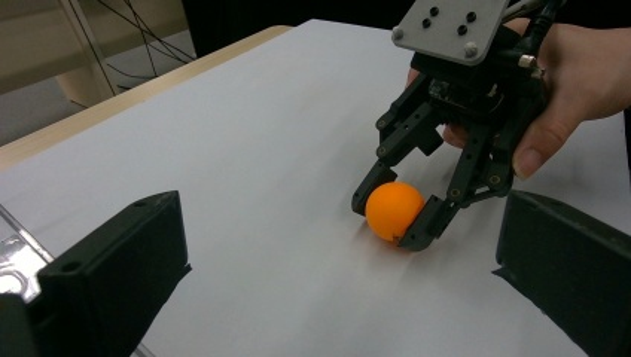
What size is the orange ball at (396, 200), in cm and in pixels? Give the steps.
Actual span ≈ 3.9 cm
Edge pixels: (375, 231), (408, 184)
Apparent span = √((408 − 375)² + (231 − 184)²) = 57 px
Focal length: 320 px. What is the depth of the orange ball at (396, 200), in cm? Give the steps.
Distance = focal length × actual span ÷ apparent span = 320 × 3.9 ÷ 57 = 21.9 cm
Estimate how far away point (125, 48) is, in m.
1.348
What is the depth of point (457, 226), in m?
0.248
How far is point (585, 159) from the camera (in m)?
0.297
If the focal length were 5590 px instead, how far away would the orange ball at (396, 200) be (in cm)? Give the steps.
Distance = focal length × actual span ÷ apparent span = 5590 × 3.9 ÷ 57 = 382.5 cm
